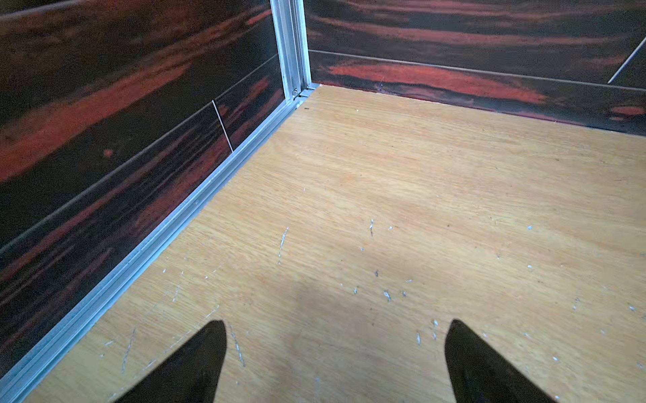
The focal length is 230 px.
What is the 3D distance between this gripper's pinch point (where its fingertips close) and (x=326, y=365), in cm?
7.4

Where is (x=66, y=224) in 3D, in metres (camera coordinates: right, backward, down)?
(-0.233, -0.200, 0.017)

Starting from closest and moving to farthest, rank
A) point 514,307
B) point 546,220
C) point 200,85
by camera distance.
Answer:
1. point 514,307
2. point 546,220
3. point 200,85

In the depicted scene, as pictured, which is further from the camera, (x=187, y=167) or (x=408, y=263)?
(x=187, y=167)

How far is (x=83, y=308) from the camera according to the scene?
8.24 inches

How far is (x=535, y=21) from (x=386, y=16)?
0.178 meters

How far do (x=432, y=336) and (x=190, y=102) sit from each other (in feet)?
1.087

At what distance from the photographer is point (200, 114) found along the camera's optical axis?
0.941 ft

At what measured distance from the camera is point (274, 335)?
163mm

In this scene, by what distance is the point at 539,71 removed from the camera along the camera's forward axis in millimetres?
293

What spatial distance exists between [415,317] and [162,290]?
204 millimetres

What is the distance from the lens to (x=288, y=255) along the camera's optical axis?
20.3 centimetres

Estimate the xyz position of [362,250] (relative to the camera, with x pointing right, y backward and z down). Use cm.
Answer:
(2.9, -20.3, 3.9)

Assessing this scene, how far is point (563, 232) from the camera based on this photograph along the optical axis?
207 millimetres

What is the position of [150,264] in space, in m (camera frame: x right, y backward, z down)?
(-0.164, -0.205, 0.051)

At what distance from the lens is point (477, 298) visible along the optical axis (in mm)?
174

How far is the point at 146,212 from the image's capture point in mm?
257

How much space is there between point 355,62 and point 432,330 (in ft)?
1.249

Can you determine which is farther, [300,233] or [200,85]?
[200,85]

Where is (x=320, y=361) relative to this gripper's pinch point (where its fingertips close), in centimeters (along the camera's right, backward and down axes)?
(-0.7, -5.7, 4.9)

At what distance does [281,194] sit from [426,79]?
0.936ft

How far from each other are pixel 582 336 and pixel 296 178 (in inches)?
10.51

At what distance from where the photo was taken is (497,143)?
29.5 cm

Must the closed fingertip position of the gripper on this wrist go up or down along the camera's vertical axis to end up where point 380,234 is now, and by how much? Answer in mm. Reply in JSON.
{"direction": "up", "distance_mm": 23}

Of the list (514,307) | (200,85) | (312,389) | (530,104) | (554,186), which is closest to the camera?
(312,389)

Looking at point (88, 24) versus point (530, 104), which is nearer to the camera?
point (88, 24)

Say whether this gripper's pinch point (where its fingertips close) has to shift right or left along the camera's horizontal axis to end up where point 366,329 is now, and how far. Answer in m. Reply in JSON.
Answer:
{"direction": "right", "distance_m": 0.026}
